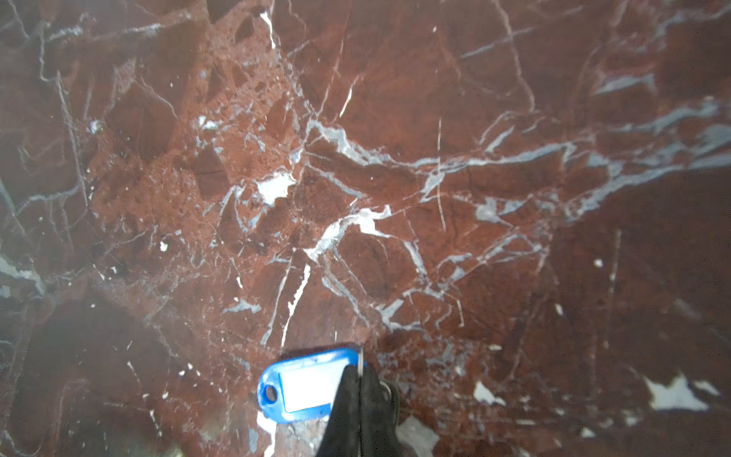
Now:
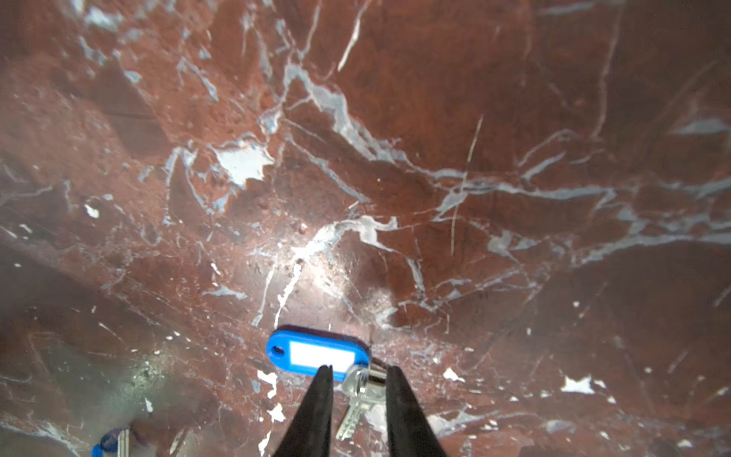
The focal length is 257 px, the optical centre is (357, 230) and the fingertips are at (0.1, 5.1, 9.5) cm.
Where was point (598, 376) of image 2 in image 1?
[694, 373]
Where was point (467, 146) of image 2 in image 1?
[435, 139]
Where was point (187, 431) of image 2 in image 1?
out of view
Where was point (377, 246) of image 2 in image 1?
[376, 234]
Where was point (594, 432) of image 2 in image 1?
out of view
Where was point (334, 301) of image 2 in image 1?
[340, 301]
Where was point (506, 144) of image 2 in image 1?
[465, 131]
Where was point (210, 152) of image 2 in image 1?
[254, 184]
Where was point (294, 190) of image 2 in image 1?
[308, 199]
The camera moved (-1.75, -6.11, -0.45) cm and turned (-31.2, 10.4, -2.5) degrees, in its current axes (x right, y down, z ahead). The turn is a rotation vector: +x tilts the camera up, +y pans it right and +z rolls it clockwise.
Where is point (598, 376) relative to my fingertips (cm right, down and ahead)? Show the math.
Match in image 1: (694, 373)
Lens distortion: small
With the camera's turn undone = (694, 373) rotated by (31.2, -10.4, 2.5) degrees = (560, 220)
Shift in y = 220 - 376 = -156 px
Pixels from centre = 220 - 230 = -10 px
Depth = (focal length · move down - pixels from centre · move ahead) / shift = (257 · (-6.11) - (-10) · (-0.45)) / (-156) = (-1570.27 - 4.5) / (-156) = -1574.77 / (-156) = 10.1 cm
Right of the camera ≈ 9.5 cm
Down from the camera ≈ 5.4 cm
Offset = (right, down, depth) - fingertips = (9.5, 5.4, 10.1) - (0.1, 5.1, 9.5) = (9.4, 0.3, 0.6) cm
Would closing now pinch that exact spot? no
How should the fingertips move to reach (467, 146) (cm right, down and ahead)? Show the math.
Match in image 1: (435, 139)
Lens distortion: small
With the camera's turn undone = (435, 139) rotated by (31.2, -10.4, 2.5) degrees = (418, -66)
Shift in y = -66 - 146 = -212 px
Pixels from centre = -66 - 230 = -296 px
Depth = (focal length · move down - pixels from centre · move ahead) / shift = (257 · (-6.11) - (-296) · (-0.45)) / (-212) = (-1570.27 - 133.2) / (-212) = -1703.47 / (-212) = 8.0 cm
Right of the camera ≈ 3.4 cm
Down from the camera ≈ -2.4 cm
Offset = (right, down, depth) - fingertips = (3.4, -2.4, 8.0) - (0.1, 5.1, 9.5) = (3.3, -7.5, -1.5) cm
Would closing now pinch that exact spot? no
